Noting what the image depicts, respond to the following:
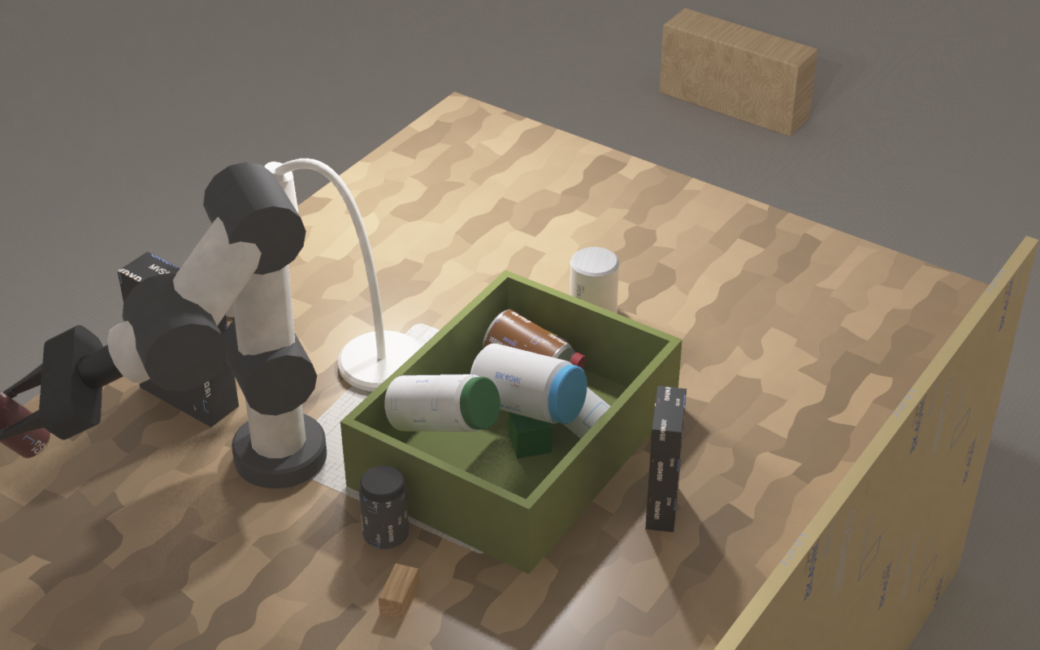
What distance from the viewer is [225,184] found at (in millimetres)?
2035

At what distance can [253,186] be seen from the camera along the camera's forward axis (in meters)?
2.020

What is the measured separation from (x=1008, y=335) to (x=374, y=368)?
1007 millimetres

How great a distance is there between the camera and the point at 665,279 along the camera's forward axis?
2629mm

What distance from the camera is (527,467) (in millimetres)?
2289

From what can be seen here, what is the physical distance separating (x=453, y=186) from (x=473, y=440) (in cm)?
64.8

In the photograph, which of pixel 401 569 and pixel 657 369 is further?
pixel 657 369

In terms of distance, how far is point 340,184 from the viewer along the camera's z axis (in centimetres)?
226.2

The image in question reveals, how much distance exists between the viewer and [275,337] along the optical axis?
6.984 ft

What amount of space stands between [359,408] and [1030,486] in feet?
5.091

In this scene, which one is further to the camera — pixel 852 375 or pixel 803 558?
pixel 852 375

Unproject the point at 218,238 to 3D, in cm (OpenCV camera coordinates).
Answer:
(-36.6, -10.5, 199.6)

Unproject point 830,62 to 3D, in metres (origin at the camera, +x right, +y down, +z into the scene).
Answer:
(0.839, -0.710, 4.433)

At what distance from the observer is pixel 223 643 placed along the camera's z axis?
2049 mm

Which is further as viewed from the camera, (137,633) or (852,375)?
(852,375)

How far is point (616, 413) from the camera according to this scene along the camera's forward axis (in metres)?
2.205

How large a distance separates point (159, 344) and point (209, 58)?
2.682 meters
